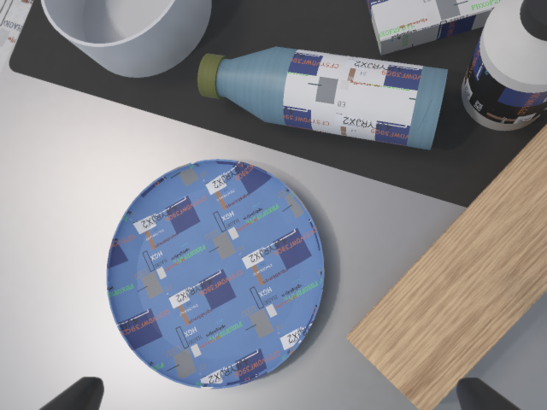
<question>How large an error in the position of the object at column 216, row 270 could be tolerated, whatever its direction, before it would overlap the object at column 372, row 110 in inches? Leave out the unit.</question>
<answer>1.2</answer>
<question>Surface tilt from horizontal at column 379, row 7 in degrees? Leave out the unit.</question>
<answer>0</answer>
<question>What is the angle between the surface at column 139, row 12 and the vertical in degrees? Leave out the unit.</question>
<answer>90</answer>
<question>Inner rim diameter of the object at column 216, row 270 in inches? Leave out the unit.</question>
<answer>6.1</answer>
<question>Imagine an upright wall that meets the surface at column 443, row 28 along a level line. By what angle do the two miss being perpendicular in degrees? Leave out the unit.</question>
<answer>90</answer>
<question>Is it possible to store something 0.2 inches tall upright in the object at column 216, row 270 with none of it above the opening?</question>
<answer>Yes</answer>
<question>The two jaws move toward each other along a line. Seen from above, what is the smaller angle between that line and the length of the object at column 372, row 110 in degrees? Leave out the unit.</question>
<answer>14</answer>
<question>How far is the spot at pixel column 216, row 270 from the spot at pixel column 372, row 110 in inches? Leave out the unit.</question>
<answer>6.0</answer>
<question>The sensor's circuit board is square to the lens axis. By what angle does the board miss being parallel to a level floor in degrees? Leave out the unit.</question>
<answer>15</answer>
